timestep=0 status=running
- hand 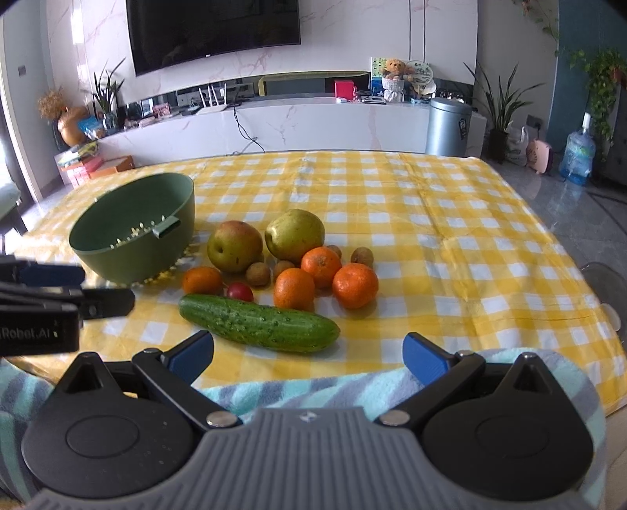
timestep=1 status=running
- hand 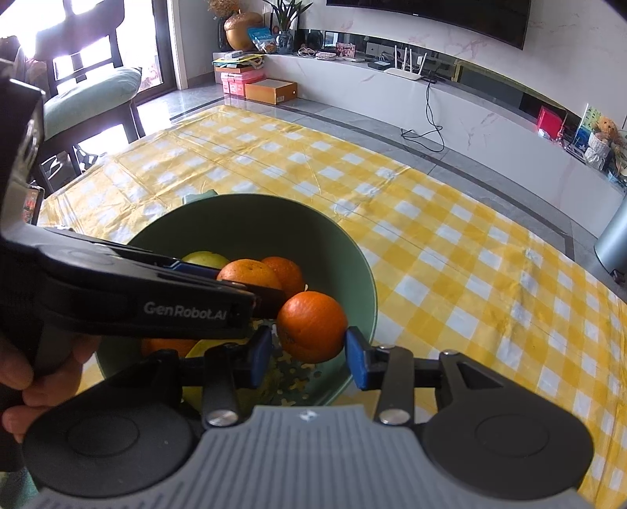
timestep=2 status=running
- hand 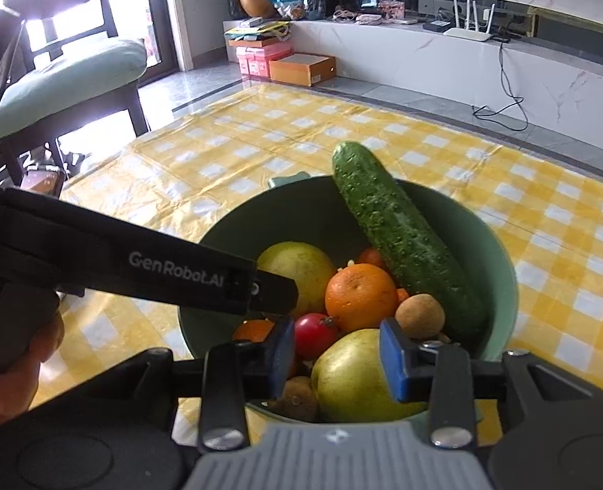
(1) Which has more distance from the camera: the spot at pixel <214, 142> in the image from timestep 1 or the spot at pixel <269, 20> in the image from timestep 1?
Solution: Between the spot at pixel <269, 20> in the image from timestep 1 and the spot at pixel <214, 142> in the image from timestep 1, the more distant from the lens is the spot at pixel <269, 20> in the image from timestep 1.
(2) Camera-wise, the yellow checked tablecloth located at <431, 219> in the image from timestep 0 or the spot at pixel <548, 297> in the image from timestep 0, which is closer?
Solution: For the yellow checked tablecloth located at <431, 219> in the image from timestep 0 versus the spot at pixel <548, 297> in the image from timestep 0, closer to the camera is the spot at pixel <548, 297> in the image from timestep 0.
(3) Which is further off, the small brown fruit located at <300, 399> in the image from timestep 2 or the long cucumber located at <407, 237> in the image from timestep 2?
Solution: Of the small brown fruit located at <300, 399> in the image from timestep 2 and the long cucumber located at <407, 237> in the image from timestep 2, the one with the larger depth is the long cucumber.
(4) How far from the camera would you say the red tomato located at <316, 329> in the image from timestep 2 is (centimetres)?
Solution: From where the picture was taken, the red tomato located at <316, 329> in the image from timestep 2 is about 22.4 centimeters away.
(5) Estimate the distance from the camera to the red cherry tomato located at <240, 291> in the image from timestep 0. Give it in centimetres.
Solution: The red cherry tomato located at <240, 291> in the image from timestep 0 sits 29.4 centimeters from the camera.
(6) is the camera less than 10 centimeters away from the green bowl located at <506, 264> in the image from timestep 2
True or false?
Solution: false
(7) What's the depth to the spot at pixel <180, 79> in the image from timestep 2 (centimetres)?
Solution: The distance from the camera to the spot at pixel <180, 79> in the image from timestep 2 is 238.7 centimeters.
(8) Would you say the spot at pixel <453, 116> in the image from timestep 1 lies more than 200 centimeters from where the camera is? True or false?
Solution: false
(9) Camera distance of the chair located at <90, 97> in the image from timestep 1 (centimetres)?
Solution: The chair located at <90, 97> in the image from timestep 1 has a depth from the camera of 57.2 centimeters.
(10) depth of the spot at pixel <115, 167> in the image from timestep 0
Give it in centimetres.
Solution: From where the picture was taken, the spot at pixel <115, 167> in the image from timestep 0 is about 167.1 centimeters away.
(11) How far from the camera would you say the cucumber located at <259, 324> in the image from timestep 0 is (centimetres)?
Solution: Along the camera's viewing axis, the cucumber located at <259, 324> in the image from timestep 0 is 24.7 centimeters out.
